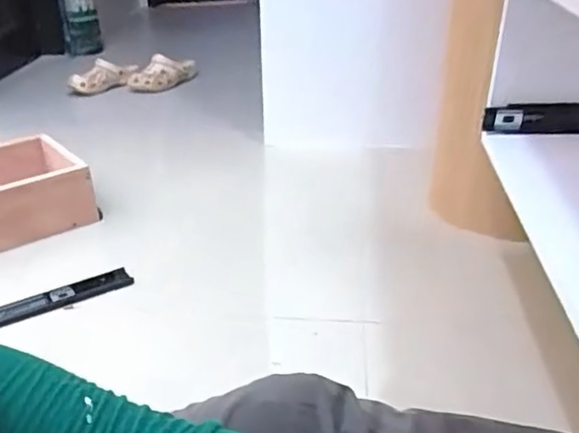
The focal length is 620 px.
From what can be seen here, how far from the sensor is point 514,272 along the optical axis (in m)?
1.07

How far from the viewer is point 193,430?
0.32 metres

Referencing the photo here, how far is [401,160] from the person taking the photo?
1520mm

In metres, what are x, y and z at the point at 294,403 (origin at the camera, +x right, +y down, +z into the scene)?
(0.003, 0.143, 0.459)

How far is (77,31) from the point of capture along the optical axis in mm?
2734

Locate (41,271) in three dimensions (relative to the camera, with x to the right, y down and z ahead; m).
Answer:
(-0.489, 0.109, 1.166)

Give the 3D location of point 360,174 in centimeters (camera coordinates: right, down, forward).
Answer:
(16.3, -9.4, 156.4)

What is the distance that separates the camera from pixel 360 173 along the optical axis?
1570 mm

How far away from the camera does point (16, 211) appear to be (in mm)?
1174

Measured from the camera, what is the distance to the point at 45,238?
118.9 cm

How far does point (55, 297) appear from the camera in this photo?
99.2 centimetres

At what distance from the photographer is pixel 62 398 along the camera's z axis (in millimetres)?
324
